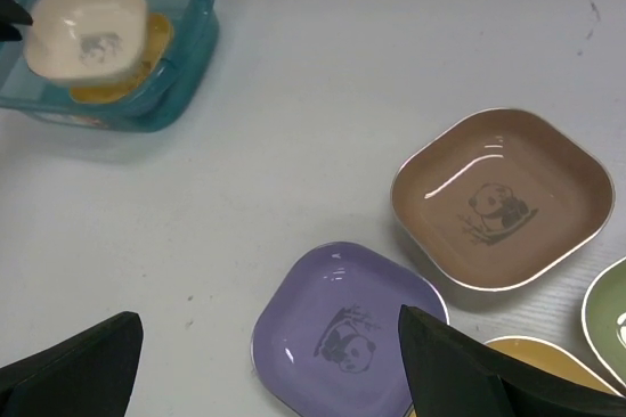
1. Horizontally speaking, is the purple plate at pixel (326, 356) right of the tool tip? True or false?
True
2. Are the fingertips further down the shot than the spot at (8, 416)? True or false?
False.
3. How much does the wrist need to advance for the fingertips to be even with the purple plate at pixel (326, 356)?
Around 0.107 m to go.
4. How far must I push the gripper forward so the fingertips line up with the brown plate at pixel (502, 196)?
Close to 0.206 m.
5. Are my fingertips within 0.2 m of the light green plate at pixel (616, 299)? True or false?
False
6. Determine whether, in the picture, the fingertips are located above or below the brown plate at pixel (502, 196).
The fingertips appear below the brown plate at pixel (502, 196) in the picture.
